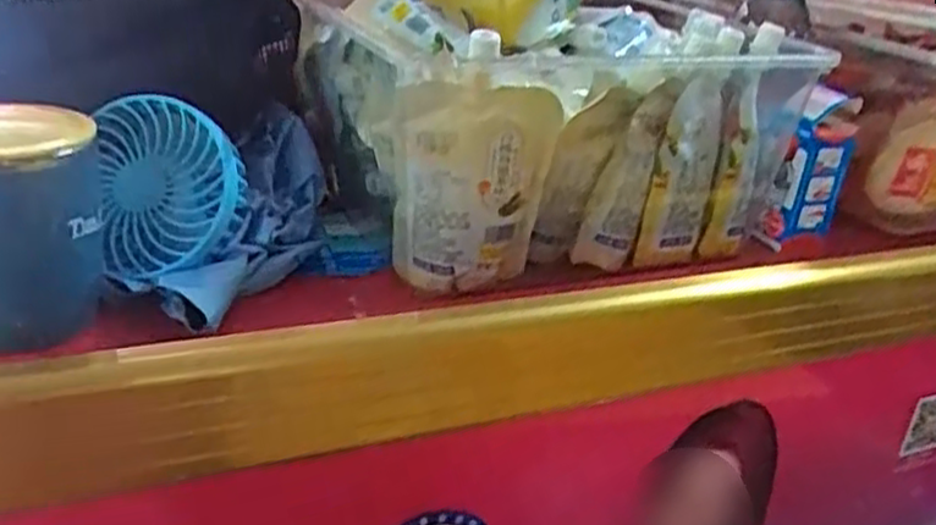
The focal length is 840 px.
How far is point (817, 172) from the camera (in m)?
0.586
